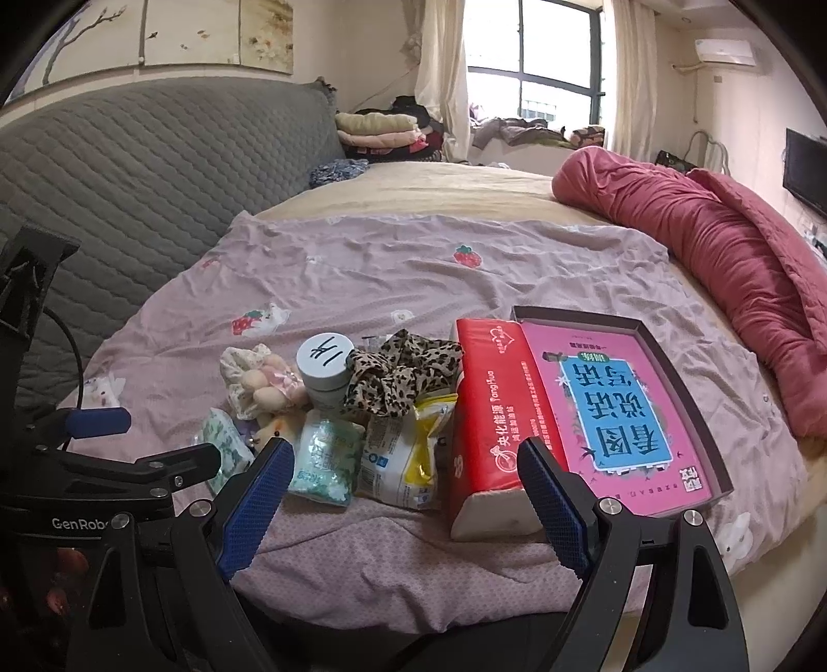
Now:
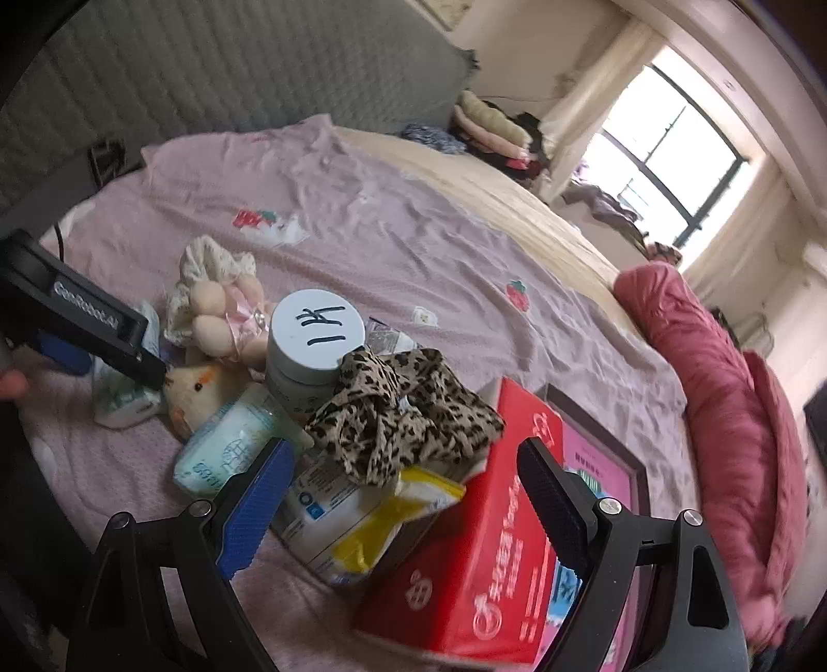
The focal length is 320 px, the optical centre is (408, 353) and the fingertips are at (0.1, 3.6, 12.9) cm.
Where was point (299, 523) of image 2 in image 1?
[377, 476]
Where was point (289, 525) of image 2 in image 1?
[373, 482]
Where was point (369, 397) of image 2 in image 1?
[368, 371]
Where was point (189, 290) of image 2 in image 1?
[239, 382]
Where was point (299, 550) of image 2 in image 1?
[386, 495]
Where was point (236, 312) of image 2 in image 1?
[276, 378]
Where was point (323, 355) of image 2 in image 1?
[335, 366]
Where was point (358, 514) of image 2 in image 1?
[408, 447]
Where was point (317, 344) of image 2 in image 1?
[329, 363]
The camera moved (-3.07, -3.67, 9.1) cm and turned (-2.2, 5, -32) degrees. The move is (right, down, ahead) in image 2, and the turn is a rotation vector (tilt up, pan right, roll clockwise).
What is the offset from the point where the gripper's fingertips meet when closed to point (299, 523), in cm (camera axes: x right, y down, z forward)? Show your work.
In image 1: (377, 476)
Lens distortion: too large to triangulate
Estimated depth ≈ 14.9 cm
Right of the camera ≈ -5.9 cm
Down from the camera ≈ 9.2 cm
Offset = (right, down, depth) - fingertips = (-5.9, 9.2, 14.9) - (0.1, 3.6, 12.9) = (-6.0, 5.6, 2.0) cm
Between the fingers? no
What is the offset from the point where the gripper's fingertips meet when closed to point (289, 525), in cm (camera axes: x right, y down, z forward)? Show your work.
In image 1: (373, 482)
Lens distortion: too large to triangulate
Estimated depth ≈ 15.1 cm
Right of the camera ≈ -6.6 cm
Down from the camera ≈ 9.6 cm
Offset = (right, down, depth) - fingertips = (-6.6, 9.6, 15.1) - (0.1, 3.6, 12.9) = (-6.7, 6.0, 2.2) cm
Between the fingers? no
